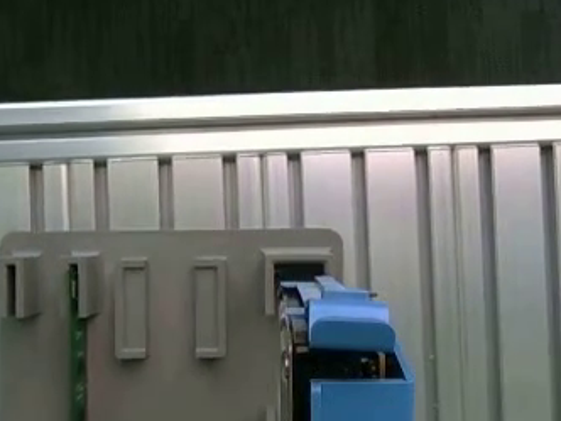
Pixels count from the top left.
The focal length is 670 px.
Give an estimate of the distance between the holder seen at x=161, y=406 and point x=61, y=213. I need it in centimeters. ~13.1cm
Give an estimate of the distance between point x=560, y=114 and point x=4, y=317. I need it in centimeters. ~35.7cm
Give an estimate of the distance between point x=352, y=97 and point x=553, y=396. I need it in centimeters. ~22.5cm
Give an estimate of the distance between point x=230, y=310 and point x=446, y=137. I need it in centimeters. ~17.0cm
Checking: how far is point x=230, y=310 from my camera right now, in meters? It's 0.399m away.
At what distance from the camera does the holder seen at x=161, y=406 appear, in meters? It's roughly 0.397m from the lens.
